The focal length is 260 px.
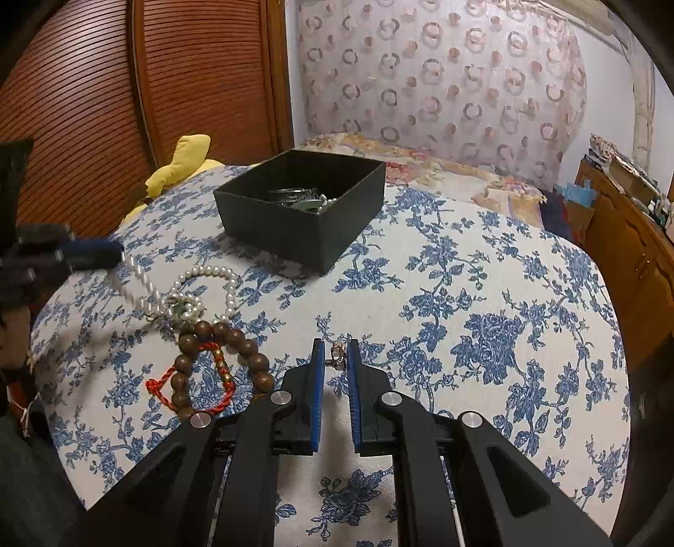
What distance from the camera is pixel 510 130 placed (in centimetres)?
133.6

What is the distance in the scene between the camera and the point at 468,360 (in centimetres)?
15.2

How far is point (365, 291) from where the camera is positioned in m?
0.20

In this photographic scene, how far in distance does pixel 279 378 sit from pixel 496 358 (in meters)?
0.15

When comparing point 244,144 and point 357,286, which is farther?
point 244,144

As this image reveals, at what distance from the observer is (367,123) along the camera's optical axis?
1.83 meters

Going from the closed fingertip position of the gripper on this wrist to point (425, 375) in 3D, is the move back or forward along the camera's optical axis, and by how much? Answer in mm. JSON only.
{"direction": "forward", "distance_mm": 20}

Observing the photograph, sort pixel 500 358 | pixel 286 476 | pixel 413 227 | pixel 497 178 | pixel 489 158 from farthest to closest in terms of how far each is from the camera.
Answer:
pixel 489 158, pixel 497 178, pixel 413 227, pixel 500 358, pixel 286 476

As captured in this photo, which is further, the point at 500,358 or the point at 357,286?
the point at 357,286

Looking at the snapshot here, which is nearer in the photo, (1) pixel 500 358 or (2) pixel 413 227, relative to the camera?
(1) pixel 500 358

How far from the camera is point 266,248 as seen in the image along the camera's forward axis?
236 millimetres

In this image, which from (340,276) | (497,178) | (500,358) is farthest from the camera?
(497,178)

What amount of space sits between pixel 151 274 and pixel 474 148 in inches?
83.57

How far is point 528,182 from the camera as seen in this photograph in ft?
4.93

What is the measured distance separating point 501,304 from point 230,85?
1.27m

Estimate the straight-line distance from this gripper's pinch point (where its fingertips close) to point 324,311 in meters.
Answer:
0.06

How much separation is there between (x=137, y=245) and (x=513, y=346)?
1.401ft

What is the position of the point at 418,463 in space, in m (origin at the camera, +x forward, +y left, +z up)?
(0.052, -0.021, -0.046)

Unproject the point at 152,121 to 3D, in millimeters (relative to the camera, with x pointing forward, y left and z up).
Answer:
(604, 643, 569)

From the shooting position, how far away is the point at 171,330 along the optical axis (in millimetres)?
179

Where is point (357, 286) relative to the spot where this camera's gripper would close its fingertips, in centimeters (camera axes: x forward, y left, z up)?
(7.6, -1.6, 3.4)

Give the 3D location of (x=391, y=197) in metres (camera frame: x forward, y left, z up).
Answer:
(0.305, -0.070, 0.107)

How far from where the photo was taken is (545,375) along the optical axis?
0.439 ft

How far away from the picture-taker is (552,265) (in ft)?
0.69

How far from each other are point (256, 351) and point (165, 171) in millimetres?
656

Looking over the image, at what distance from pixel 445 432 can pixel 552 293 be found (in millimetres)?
213

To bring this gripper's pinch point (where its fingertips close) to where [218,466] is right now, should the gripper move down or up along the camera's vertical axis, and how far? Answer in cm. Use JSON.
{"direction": "down", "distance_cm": 1.7}
